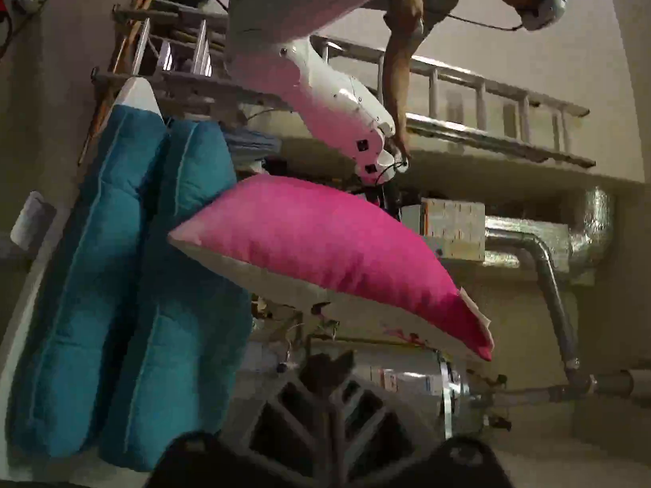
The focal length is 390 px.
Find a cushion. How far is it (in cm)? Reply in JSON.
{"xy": [81, 323], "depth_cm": 42.8}
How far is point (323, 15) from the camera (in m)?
0.428
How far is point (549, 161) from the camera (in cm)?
215.2
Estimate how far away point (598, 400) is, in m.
2.468
